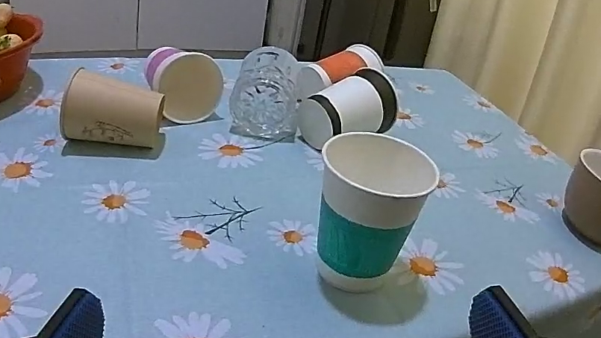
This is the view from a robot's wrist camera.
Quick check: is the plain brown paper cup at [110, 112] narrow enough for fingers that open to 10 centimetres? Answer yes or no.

yes

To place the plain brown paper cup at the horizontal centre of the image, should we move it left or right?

right

